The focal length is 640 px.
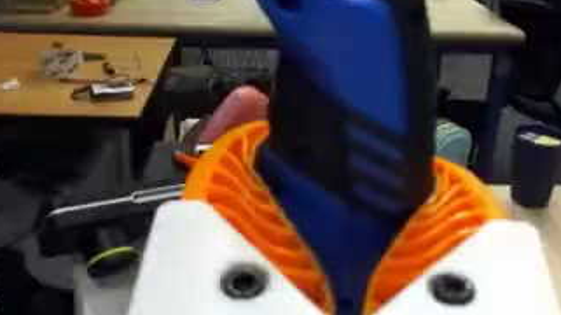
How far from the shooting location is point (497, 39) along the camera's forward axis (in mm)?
1831

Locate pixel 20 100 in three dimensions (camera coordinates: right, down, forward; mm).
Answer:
(-483, -108, 1232)

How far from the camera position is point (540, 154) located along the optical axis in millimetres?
826

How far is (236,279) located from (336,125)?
0.141ft

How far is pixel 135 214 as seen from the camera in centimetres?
25.8

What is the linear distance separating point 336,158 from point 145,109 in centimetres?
113.3

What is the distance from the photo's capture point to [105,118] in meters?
1.180

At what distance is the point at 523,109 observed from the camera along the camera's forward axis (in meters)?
2.122

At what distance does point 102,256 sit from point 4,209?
0.558m

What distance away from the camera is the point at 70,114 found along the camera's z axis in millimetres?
1181

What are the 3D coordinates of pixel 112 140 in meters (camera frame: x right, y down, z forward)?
(-0.306, -0.033, 1.205)

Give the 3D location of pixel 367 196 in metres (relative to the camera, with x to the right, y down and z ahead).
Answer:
(0.020, 0.009, 0.143)

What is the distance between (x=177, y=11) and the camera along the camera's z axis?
1.871 meters

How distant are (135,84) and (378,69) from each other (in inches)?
48.96

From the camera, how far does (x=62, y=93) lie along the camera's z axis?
1268 mm

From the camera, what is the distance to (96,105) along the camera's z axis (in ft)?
4.009
